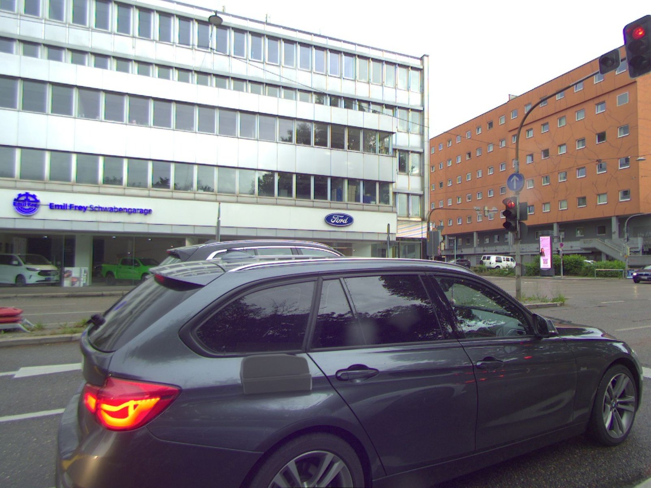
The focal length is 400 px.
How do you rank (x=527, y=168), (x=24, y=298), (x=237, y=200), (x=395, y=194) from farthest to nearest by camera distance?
(x=527, y=168) → (x=395, y=194) → (x=237, y=200) → (x=24, y=298)

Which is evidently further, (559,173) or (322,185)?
(559,173)

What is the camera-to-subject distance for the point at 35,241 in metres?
33.4

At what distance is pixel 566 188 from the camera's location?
57360 millimetres

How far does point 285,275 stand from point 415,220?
32.6 metres

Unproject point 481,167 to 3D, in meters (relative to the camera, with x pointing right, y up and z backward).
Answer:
(28.47, 13.41, -73.06)

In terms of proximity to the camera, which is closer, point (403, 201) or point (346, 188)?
point (346, 188)

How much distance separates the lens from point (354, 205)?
91.2 feet

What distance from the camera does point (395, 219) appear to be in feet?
108

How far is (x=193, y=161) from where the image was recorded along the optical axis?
79.2 feet

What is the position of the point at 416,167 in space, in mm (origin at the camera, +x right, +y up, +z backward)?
(7885, 6352, -34489)

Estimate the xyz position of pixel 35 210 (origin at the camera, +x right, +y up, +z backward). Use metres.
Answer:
(-15.09, 1.70, -20.97)

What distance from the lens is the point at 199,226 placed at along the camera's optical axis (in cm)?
2397

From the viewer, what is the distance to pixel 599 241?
50086 millimetres

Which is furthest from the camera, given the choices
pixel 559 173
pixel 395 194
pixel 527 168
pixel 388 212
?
pixel 527 168

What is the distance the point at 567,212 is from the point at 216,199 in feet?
172

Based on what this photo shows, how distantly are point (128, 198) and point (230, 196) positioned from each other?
5632mm

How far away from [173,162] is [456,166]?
213ft

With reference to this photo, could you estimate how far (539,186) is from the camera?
61.4 meters

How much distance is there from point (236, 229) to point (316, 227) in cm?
527

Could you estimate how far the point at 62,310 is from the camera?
10877 mm

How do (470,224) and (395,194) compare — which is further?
(470,224)

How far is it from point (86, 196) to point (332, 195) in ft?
48.6
